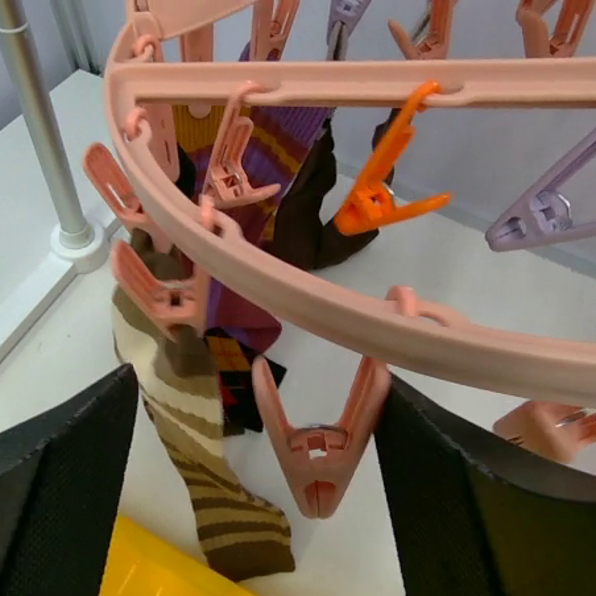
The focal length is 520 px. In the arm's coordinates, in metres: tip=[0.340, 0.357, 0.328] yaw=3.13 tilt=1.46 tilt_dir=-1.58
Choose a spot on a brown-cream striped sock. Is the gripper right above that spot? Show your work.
Brown-cream striped sock: at (243, 530)
Spot straight below the gripper: (261, 548)
Offset right in the image ≈ -0.014 m
Offset up in the image ≈ 0.011 m
Image right, in the arm's axes = (cos(yaw), sin(yaw)) = (cos(3.13), sin(3.13)) = (-1.000, 0.012)
Image up, in the arm's axes = (-sin(yaw), cos(yaw)) = (-0.012, -1.000)
Move = offset right · image right + offset up · image up = -0.014 · (-1.000, 0.012) + 0.011 · (-0.012, -1.000) = (0.014, -0.011) m
Target = tip + move = (0.340, 0.357) + (0.014, -0.011) = (0.354, 0.346) m
Length of the move = √(0.014² + (-0.011)²) = 0.018 m
Lined up (within 0.02 m)? 0.018 < 0.02, so yes
